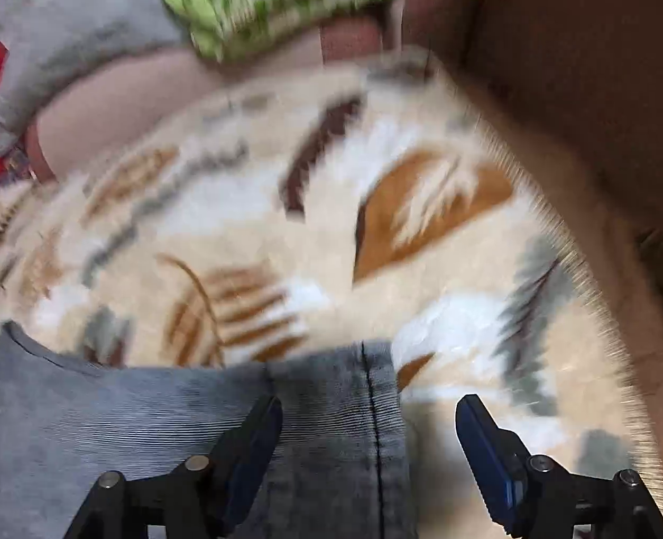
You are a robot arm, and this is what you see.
[request] the camera and the point at x=138, y=474 more than 2.2 inches apart? True or false?
[reply] true
[request] Using depth, how far is the point at x=322, y=131 from the point at x=343, y=524?
[reply] 13.1 inches
[request] Which sits in front relative to the camera, the point at x=236, y=328 or the point at x=322, y=131?
[reply] the point at x=236, y=328
[request] I'm wondering how far the point at x=138, y=474 is from the point at x=508, y=76.
[reply] 23.5 inches
[request] What's the depth of the point at x=508, y=76 in this frame?
[reply] 14.7 inches
[request] How far back from the lens is the point at x=489, y=265?
[reply] 7.5 inches
[request] Could you figure out which of the point at x=343, y=524 and the point at x=575, y=367 is farther away?
[reply] the point at x=575, y=367
[request] Work out how far the point at x=575, y=367 is from the point at x=489, y=265.
[reply] 3.3 inches
